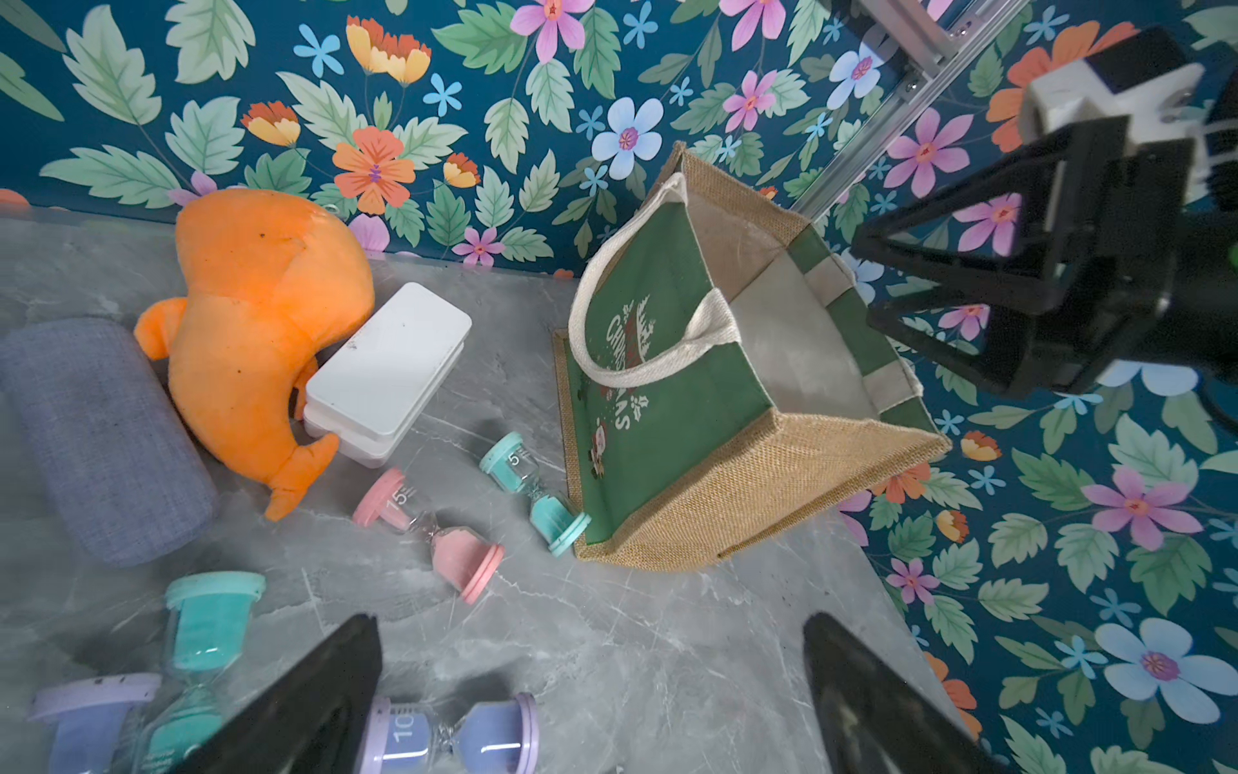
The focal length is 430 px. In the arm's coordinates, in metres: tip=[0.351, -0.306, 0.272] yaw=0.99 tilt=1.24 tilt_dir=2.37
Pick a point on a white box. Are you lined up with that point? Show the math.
White box: at (367, 393)
Spot straight below the gripper: (407, 736)
Error right in the picture ≈ -0.084 m
Error up in the picture ≈ 0.182 m
Picture right, in the arm's axes = (cos(yaw), sin(yaw)) = (cos(0.99), sin(0.99)) = (0.549, 0.836)
Picture up, in the arm's axes = (-sin(yaw), cos(yaw)) = (-0.836, 0.549)
Move = error right · picture right + error up · picture up = -0.084 · (0.549, 0.836) + 0.182 · (-0.836, 0.549) = (-0.198, 0.030) m
New position = tip + move = (0.351, -0.306) + (-0.198, 0.030) = (0.153, -0.276) m
Distance to move = √((-0.198)² + 0.030²) = 0.200 m
Lined up (within 0.02 m)? 0.200 ≥ 0.02, so no
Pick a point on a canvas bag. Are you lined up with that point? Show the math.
Canvas bag: at (741, 407)
Spot straight below the gripper: (407, 736)
Error right in the picture ≈ 0.117 m
Error up in the picture ≈ 0.134 m
Picture right, in the arm's axes = (cos(yaw), sin(yaw)) = (cos(0.99), sin(0.99)) = (0.549, 0.836)
Picture up, in the arm's axes = (-sin(yaw), cos(yaw)) = (-0.836, 0.549)
Move = error right · picture right + error up · picture up = 0.117 · (0.549, 0.836) + 0.134 · (-0.836, 0.549) = (-0.048, 0.171) m
New position = tip + move = (0.351, -0.306) + (-0.048, 0.171) = (0.303, -0.135) m
Distance to move = √((-0.048)² + 0.171²) = 0.178 m
Lined up (within 0.02 m)? 0.178 ≥ 0.02, so no
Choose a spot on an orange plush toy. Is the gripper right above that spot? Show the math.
Orange plush toy: at (273, 259)
Spot straight below the gripper: (407, 736)
Error right in the picture ≈ -0.164 m
Error up in the picture ≈ 0.232 m
Picture right, in the arm's axes = (cos(yaw), sin(yaw)) = (cos(0.99), sin(0.99)) = (0.549, 0.836)
Picture up, in the arm's axes = (-sin(yaw), cos(yaw)) = (-0.836, 0.549)
Move = error right · picture right + error up · picture up = -0.164 · (0.549, 0.836) + 0.232 · (-0.836, 0.549) = (-0.284, -0.010) m
New position = tip + move = (0.351, -0.306) + (-0.284, -0.010) = (0.067, -0.316) m
Distance to move = √((-0.284)² + (-0.010)²) = 0.284 m
Lined up (within 0.02 m)? 0.284 ≥ 0.02, so no
